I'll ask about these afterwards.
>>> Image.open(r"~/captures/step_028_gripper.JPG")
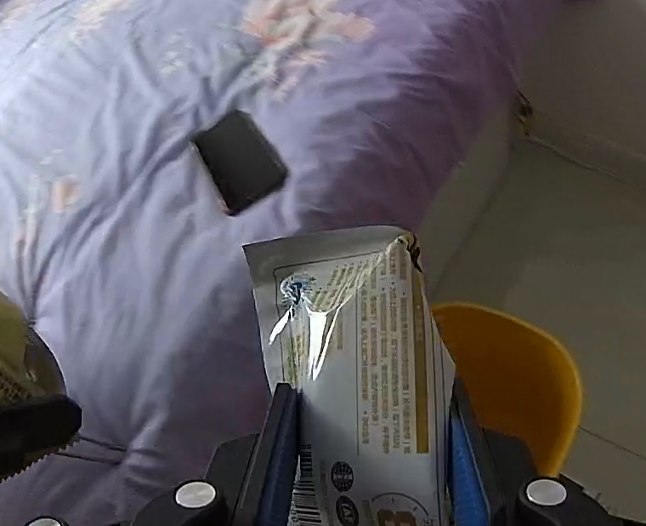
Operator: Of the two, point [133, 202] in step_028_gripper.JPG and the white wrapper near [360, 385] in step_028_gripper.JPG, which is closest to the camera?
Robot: The white wrapper near [360, 385] in step_028_gripper.JPG.
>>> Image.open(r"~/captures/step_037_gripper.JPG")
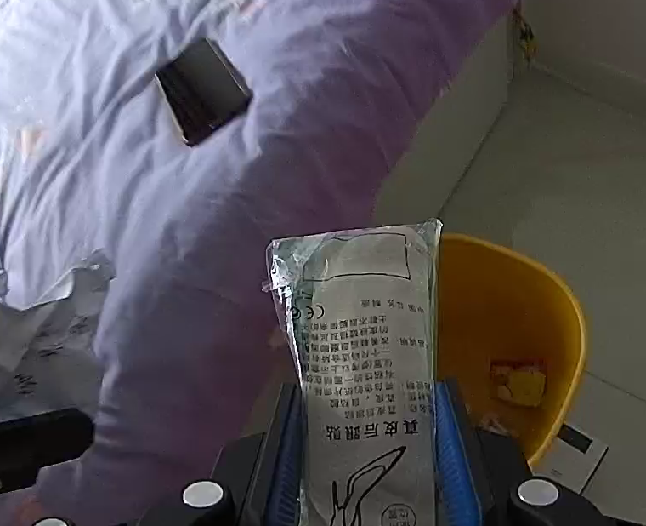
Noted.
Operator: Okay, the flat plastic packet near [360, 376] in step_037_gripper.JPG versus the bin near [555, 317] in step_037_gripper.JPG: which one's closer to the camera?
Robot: The flat plastic packet.
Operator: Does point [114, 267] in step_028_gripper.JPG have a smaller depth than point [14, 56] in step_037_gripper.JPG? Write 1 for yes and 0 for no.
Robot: 1
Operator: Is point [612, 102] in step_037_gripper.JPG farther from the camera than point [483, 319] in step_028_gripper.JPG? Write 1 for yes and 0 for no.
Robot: 1
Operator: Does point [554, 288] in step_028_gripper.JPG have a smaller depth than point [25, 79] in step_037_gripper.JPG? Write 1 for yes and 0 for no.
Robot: 0
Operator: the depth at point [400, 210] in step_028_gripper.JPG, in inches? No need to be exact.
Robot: 22 inches.
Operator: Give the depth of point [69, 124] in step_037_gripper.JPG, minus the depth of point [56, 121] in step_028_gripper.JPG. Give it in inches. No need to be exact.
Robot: -8 inches.
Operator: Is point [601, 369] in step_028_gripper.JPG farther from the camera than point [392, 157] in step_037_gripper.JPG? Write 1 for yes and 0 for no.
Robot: 1
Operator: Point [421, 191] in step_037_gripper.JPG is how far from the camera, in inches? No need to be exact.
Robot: 31 inches.
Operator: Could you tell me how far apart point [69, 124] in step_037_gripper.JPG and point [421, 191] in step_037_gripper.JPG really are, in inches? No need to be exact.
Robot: 20 inches.
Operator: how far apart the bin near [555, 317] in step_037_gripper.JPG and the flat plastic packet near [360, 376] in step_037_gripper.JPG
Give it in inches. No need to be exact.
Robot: 16 inches.
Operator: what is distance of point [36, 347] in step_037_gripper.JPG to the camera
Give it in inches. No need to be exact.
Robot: 5 inches.
